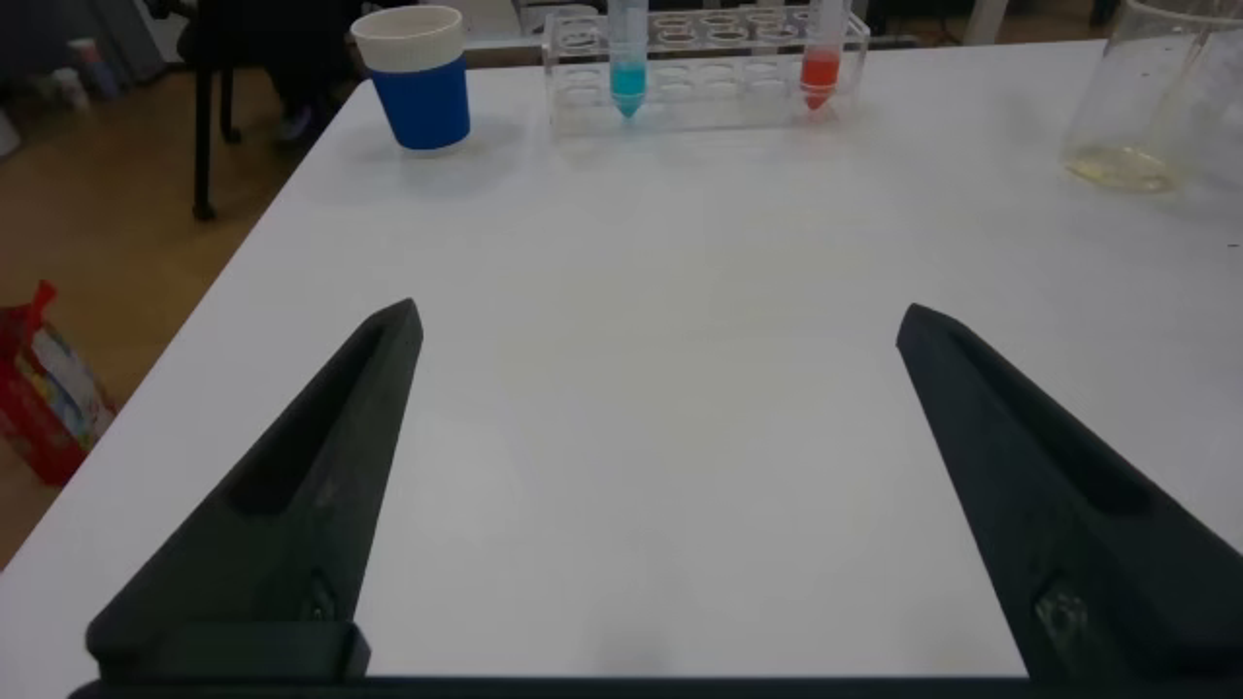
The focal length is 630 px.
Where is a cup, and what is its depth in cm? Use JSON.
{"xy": [408, 37], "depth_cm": 41.4}
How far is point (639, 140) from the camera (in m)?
0.49
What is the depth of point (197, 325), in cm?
34.9
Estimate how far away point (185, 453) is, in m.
0.28
